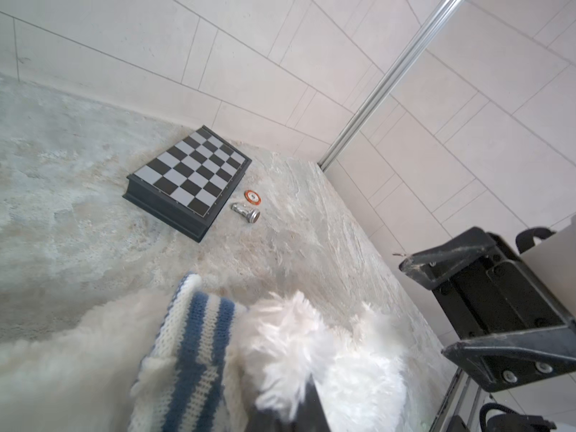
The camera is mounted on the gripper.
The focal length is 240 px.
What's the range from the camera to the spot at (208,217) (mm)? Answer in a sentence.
Relative to the camera, the spot at (208,217) sits at a depth of 370 mm.
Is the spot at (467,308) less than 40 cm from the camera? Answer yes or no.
Yes.
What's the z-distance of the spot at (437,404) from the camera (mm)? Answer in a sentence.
From the lens, the spot at (437,404) is about 469 mm away.
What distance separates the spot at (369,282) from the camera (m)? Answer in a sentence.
Along the camera's viewing axis, the spot at (369,282) is 0.606 m out.
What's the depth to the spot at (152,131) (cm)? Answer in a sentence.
The z-distance from the camera to the spot at (152,131) is 48.6 cm.
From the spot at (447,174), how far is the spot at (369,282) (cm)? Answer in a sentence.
The direct distance between the spot at (447,174) and the spot at (369,282) works out to 36.7 cm.
